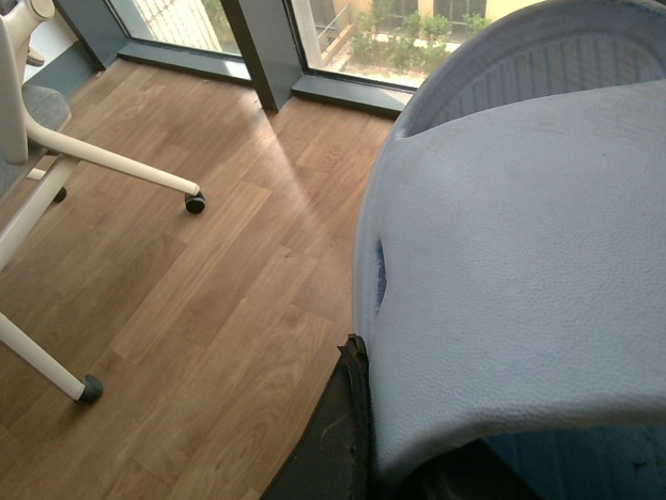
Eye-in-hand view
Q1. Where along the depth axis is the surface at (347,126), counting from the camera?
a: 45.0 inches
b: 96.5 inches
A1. a

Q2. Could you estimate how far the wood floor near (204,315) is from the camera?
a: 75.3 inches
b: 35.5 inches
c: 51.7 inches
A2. b

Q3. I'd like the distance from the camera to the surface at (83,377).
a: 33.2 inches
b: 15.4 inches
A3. a

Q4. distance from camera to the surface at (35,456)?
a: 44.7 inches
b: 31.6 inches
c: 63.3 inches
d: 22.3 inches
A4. b

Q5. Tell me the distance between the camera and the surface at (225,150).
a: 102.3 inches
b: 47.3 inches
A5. b

